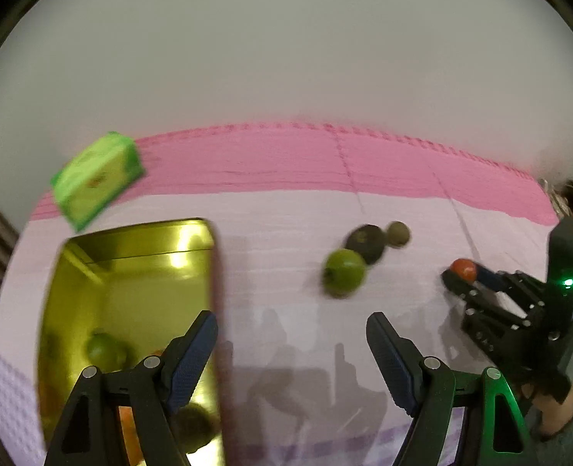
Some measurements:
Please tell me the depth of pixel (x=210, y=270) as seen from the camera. 15.2 cm
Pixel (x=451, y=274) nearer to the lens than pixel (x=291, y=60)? yes
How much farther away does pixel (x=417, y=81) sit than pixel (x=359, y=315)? 9.4 cm
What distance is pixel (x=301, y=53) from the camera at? 26.2 cm
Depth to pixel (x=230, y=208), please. 24.8 cm
